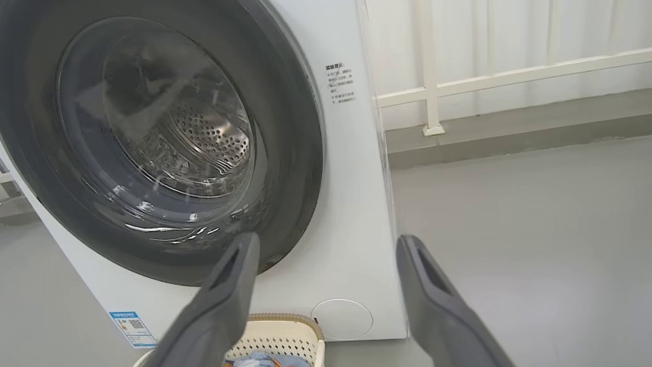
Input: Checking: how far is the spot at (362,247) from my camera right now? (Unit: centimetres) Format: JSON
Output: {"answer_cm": 50.2}
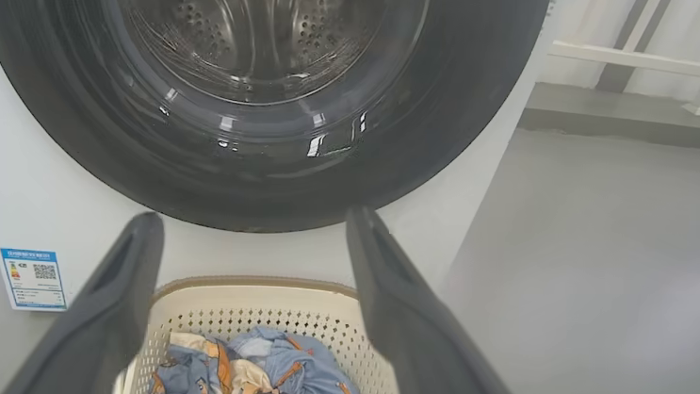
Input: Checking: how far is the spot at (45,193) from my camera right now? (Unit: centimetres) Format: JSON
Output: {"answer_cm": 44.4}
